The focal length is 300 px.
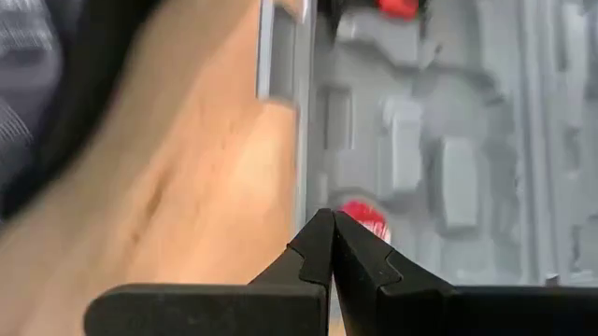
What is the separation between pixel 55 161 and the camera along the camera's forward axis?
0.117 metres

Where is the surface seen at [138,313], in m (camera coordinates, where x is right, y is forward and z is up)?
(-0.019, 0.036, -0.017)

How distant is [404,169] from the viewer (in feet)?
0.462

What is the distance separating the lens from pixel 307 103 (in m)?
0.131

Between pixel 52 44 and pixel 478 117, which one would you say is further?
pixel 478 117

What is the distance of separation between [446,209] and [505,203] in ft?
0.115

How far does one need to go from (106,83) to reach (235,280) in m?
0.100

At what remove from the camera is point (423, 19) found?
15.5 cm

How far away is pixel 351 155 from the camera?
0.140 m

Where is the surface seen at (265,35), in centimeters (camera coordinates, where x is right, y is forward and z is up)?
(-1.4, 11.6, 5.2)

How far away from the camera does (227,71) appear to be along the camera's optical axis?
143 mm

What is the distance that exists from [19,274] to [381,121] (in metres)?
0.163

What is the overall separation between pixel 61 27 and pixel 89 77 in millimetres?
18

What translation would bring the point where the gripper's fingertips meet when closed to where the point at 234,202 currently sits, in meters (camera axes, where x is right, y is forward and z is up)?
(-0.040, 0.027, 0.005)

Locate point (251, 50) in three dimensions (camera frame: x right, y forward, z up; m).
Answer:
(-0.024, 0.147, 0.058)

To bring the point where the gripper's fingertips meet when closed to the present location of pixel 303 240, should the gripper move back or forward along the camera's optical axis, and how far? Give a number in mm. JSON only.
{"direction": "back", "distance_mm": 30}

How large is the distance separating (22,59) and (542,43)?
0.233 m

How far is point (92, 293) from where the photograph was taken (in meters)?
0.120

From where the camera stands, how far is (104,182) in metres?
0.126

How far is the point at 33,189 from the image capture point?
11.6 centimetres

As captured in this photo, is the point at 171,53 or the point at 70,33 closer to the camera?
the point at 70,33

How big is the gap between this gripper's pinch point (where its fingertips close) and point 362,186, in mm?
36

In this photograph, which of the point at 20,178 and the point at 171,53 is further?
the point at 171,53

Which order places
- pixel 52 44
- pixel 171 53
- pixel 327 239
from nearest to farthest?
1. pixel 327 239
2. pixel 52 44
3. pixel 171 53

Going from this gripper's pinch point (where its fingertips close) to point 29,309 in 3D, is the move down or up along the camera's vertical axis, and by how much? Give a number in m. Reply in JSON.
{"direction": "down", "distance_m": 0.034}

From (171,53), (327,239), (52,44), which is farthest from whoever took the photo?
(171,53)

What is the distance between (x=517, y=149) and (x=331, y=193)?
0.101 meters
